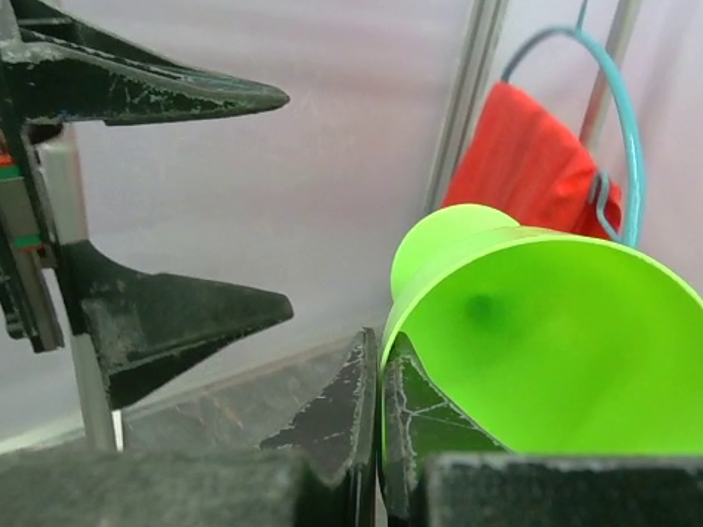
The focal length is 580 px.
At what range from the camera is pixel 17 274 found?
0.188 meters

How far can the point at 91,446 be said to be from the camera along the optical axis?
51.4 centimetres

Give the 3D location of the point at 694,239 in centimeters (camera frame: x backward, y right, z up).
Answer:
(-58.8, 36.4, 2.6)

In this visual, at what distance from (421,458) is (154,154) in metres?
0.599

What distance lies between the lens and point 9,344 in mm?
628

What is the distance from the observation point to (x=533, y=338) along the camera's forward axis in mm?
180

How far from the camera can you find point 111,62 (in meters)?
0.170

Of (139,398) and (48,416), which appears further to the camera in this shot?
(48,416)

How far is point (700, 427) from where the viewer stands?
4.86 inches

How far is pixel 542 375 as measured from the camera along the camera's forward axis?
17.5cm

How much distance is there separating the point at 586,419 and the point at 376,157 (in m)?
0.665

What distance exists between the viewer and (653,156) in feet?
2.013

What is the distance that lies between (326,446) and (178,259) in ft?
2.139

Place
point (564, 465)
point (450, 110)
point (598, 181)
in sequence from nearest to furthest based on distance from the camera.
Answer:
point (564, 465)
point (598, 181)
point (450, 110)

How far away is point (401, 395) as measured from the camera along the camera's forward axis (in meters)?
0.098

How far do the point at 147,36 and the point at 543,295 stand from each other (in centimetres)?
50.5

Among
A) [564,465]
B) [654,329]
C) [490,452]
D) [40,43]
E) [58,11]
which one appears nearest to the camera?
[564,465]

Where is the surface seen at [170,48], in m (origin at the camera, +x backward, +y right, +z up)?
(-0.571, -0.172, 0.206)

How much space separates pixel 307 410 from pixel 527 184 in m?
0.465

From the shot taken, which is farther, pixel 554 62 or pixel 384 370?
pixel 554 62

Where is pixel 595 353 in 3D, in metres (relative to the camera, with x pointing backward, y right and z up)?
(-0.160, 0.070, -0.026)

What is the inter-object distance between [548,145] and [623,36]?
0.470ft

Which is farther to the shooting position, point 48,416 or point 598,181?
point 48,416
